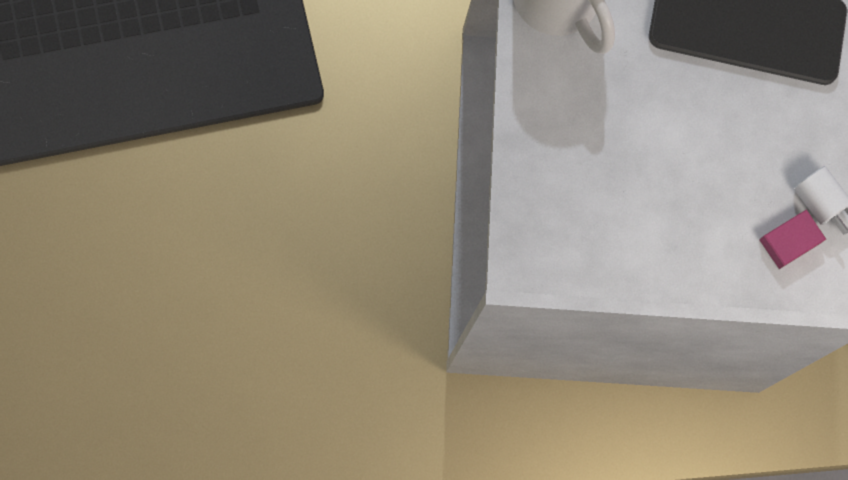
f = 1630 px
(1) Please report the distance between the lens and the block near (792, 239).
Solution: around 1.23 meters
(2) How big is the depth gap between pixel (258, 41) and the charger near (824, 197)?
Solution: around 0.32 meters
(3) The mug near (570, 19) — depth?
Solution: around 1.24 meters
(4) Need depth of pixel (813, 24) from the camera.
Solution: around 1.28 meters
